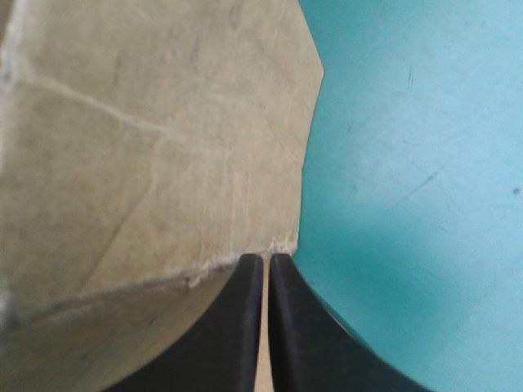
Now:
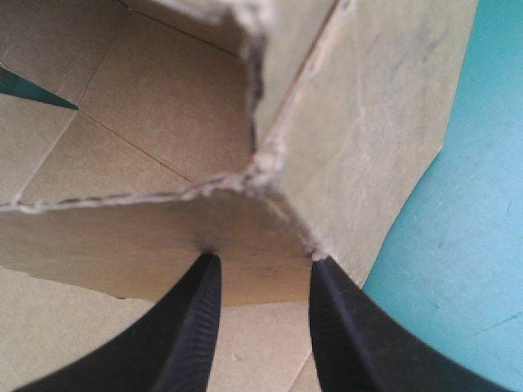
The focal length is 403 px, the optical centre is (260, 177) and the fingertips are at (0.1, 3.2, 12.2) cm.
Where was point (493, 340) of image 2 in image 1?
[414, 206]
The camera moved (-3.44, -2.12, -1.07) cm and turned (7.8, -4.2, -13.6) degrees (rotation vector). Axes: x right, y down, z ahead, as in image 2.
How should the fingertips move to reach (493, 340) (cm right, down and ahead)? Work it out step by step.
In image 1: (414, 206)
Lens distortion: small
Without the rotation = (414, 206) rotated by (-7.8, 4.2, 13.6) degrees = (435, 305)
Parallax in x = 435 - 493 = -58 px
Pixels from centre = 435 - 260 = 175 px
Depth = (focal length × move right - pixels from centre × move ahead) / parallax = (403 × (-3.44) - 175 × (-1.07)) / (-58) = (-1386.32 - (-187.25)) / (-58) = -1199.07 / (-58) = 20.7 cm
Right of the camera ≈ 11.8 cm
Down from the camera ≈ 8.3 cm
Offset = (right, down, depth) - fingertips = (11.8, 8.3, 20.7) - (0.1, 3.2, 12.2) = (11.7, 5.1, 8.5) cm
Between the fingers? no
